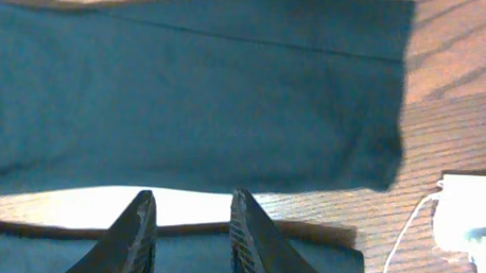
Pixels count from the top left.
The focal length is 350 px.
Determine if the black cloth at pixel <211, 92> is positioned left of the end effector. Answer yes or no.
no
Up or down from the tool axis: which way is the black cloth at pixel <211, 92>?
down
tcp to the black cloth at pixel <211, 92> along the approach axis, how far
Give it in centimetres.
14.8 centimeters
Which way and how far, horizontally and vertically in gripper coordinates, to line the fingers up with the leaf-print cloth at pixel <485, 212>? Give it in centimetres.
17.7 centimeters to the right and 8.2 centimeters down
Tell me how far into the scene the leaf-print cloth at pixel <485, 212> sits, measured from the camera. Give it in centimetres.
20.6 centimeters
